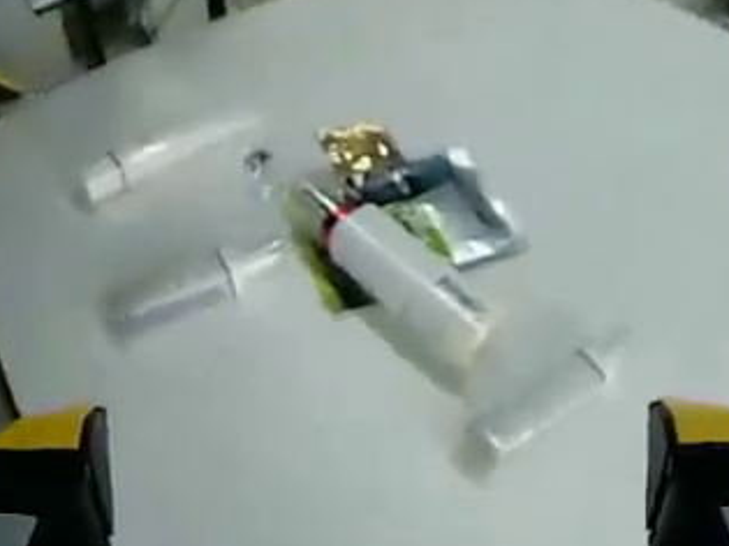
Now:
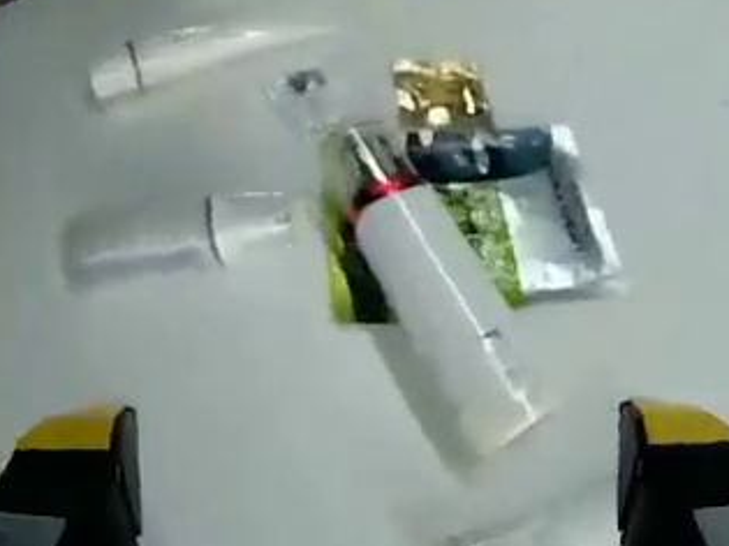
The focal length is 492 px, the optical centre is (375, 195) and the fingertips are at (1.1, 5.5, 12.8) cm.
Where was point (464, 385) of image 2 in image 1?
[434, 321]
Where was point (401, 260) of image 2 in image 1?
[368, 255]
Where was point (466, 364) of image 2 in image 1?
[431, 307]
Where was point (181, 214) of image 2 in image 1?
[199, 263]
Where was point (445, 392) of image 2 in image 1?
[422, 336]
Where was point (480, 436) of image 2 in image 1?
[456, 355]
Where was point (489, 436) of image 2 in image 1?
[462, 353]
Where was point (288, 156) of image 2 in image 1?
[258, 213]
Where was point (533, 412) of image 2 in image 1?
[483, 327]
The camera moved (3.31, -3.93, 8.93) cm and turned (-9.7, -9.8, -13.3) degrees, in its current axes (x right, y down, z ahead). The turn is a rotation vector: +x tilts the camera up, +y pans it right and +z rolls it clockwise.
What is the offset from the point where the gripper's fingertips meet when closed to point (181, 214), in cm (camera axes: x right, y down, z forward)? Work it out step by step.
Match in image 1: (199, 263)
Lens distortion: small
Corrected for the turn = (199, 263) rotated by (9.7, 9.8, 13.3) degrees = (288, 148)
Shift in x = 288 - 181 = 107 px
Pixels from centre = 288 - 375 = -87 px
Depth = (focal length * move right - pixels from centre * move ahead) / shift = (492 * 3.31 - (-87) * 8.93) / 107 = (1628.52 - (-776.91)) / 107 = 2405.43 / 107 = 22.5 cm
Right of the camera: about -9.4 cm
Down from the camera: about 0.9 cm
Offset = (right, down, depth) - fingertips = (-9.4, 0.9, 22.5) - (1.1, 5.5, 12.8) = (-10.5, -4.6, 9.7) cm
Would closing now pinch that exact spot? no
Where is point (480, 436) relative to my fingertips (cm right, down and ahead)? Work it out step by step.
Match in image 1: (456, 355)
Lens distortion: too large to triangulate
Depth by eye: about 17.3 cm
Right of the camera: about 4.1 cm
Down from the camera: about 9.4 cm
Offset = (right, down, depth) - fingertips = (4.1, 9.4, 17.3) - (1.1, 5.5, 12.8) = (3.0, 3.9, 4.5) cm
Would closing now pinch that exact spot? no
